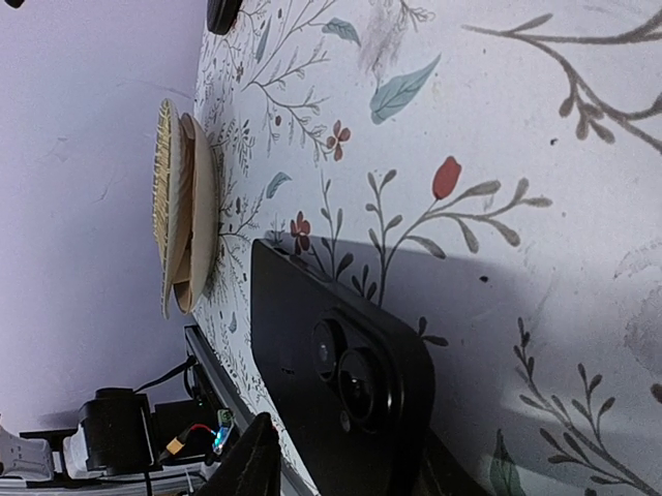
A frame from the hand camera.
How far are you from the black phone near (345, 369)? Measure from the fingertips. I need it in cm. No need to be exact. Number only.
3
